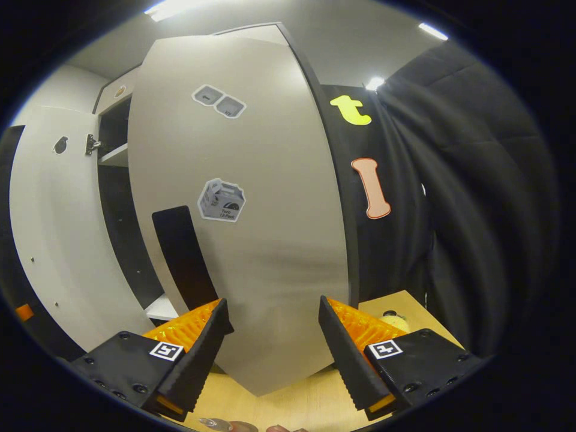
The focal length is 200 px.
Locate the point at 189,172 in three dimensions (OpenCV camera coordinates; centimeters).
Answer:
(-12.8, -6.6, 22.1)

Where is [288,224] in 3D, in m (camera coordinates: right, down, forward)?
(0.001, 0.012, 0.257)

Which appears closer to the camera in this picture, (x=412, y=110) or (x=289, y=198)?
(x=289, y=198)

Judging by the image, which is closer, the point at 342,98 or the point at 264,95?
the point at 264,95

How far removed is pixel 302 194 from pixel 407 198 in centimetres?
83.3

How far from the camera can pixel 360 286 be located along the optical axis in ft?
2.594

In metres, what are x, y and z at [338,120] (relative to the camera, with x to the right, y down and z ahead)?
(0.270, -0.556, 0.843)

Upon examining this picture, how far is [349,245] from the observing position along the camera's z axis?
0.279 m

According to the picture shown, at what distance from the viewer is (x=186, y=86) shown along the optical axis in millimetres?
203

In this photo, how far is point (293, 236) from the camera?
0.852 ft

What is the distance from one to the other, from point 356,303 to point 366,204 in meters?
0.598

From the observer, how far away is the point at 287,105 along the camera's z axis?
0.239 meters

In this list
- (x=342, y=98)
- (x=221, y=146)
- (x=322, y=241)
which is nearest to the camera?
(x=221, y=146)

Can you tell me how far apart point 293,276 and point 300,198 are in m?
0.127

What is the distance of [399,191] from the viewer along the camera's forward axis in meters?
0.836

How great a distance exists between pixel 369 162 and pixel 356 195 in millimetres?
203

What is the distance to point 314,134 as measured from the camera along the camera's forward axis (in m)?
0.251

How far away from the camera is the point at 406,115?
2.399 ft

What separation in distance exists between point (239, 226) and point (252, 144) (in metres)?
0.125

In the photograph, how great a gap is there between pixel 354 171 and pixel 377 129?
371 mm

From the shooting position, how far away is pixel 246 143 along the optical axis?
0.770 feet

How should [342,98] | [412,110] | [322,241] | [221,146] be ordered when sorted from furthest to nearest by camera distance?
[342,98], [412,110], [322,241], [221,146]
